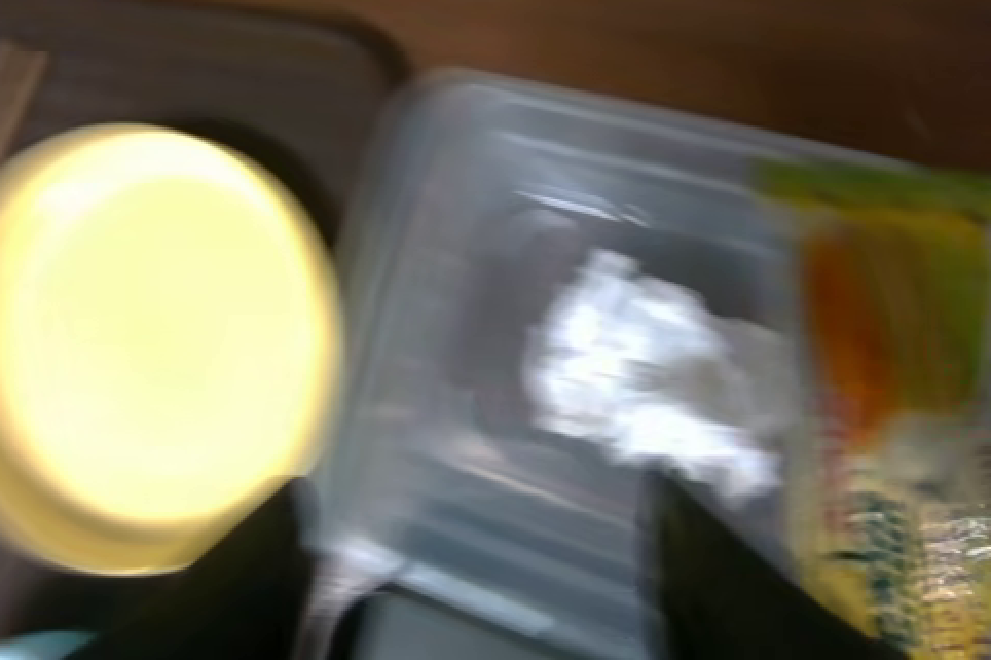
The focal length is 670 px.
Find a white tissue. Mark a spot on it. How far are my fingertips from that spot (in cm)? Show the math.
Where the fingertips would meet: pixel (463, 531), depth ≈ 9.5 cm
White tissue: pixel (661, 381), depth ≈ 21.4 cm
Forward = object depth - fingertip depth = 21.4 - 9.5 = 11.9 cm
Right of the fingertips ≈ 6.3 cm
Down from the fingertips ≈ -0.4 cm
Distance = sqrt(forward^2 + right^2 + down^2) = sqrt(11.9^2 + 6.3^2 + (-0.4)^2) = 13.5 cm
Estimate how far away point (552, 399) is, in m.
0.237
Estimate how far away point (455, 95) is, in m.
0.280
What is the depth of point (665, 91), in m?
0.266
